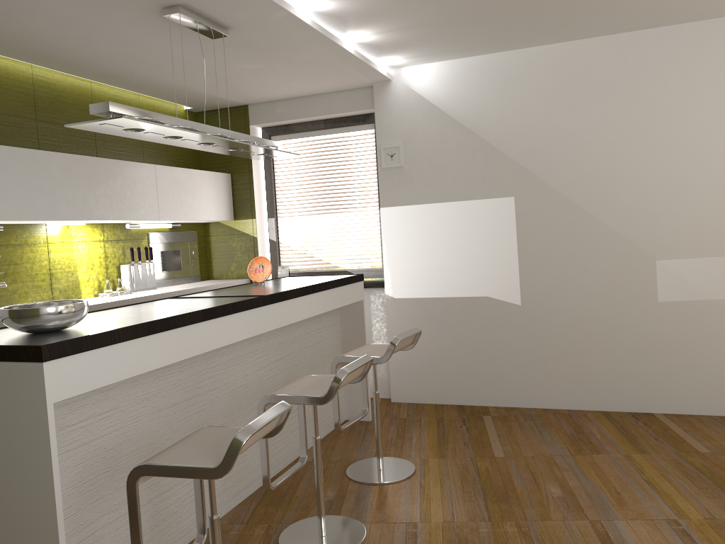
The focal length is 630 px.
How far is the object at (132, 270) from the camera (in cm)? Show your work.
Edges: (131, 247), (132, 292)
Physical size ≈ 34.6 cm
Size in pixels = √((132 − 131)² + (292 − 247)²) = 45 px
Depth = focal length × physical size ÷ size in pixels = 630 × 34.6 ÷ 45 = 484.4 cm
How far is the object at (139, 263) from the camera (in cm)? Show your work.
Edges: (138, 247), (140, 279)
Physical size ≈ 25.5 cm
Size in pixels = √((140 − 138)² + (279 − 247)²) = 32 px
Depth = focal length × physical size ÷ size in pixels = 630 × 25.5 ÷ 32 = 502.0 cm
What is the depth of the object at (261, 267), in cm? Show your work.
Edges: (259, 256), (259, 282)
Physical size ≈ 18.2 cm
Size in pixels = 282 − 256 = 26 px
Depth = focal length × physical size ÷ size in pixels = 630 × 18.2 ÷ 26 = 441.0 cm
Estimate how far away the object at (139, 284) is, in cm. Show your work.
Edges: (120, 278), (155, 278)
Physical size ≈ 27.2 cm
Size in pixels = 155 − 120 = 35 px
Depth = focal length × physical size ÷ size in pixels = 630 × 27.2 ÷ 35 = 489.6 cm
